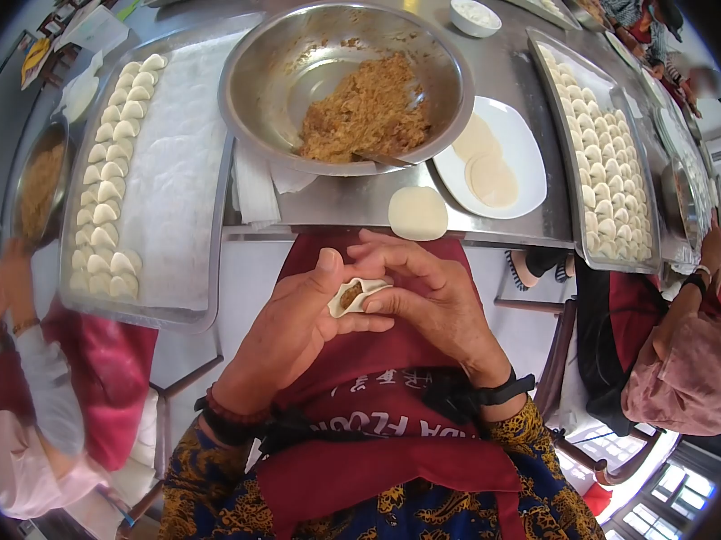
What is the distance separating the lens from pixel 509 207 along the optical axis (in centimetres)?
31.8

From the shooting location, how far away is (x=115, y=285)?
0.268m

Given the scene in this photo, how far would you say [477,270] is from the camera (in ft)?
3.109

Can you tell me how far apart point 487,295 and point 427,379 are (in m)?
0.785

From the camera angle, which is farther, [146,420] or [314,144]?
[146,420]

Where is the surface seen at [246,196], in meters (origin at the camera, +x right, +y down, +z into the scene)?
(-0.127, -0.082, 0.283)

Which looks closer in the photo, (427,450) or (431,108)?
(427,450)

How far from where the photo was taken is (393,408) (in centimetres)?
26.4

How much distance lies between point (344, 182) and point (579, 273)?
0.620 meters

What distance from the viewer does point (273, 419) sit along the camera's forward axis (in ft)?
0.748

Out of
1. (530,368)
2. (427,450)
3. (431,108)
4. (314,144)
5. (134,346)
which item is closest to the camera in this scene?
(427,450)

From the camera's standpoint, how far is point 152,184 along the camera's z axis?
11.82 inches

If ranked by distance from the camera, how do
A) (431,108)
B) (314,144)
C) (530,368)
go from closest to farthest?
(314,144) → (431,108) → (530,368)

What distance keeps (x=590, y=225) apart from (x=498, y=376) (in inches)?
12.46

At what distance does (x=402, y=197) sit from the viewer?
0.322 meters

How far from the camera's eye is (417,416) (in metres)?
0.263

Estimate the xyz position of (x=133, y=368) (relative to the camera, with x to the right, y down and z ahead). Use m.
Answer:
(-0.443, 0.194, 0.381)

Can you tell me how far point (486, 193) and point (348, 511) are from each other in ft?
1.205

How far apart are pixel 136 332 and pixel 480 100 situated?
0.719m

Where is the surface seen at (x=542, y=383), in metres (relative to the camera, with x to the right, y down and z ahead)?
(0.500, 0.305, 0.587)

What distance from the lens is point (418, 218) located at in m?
0.323

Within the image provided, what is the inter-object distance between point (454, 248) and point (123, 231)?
0.532 m
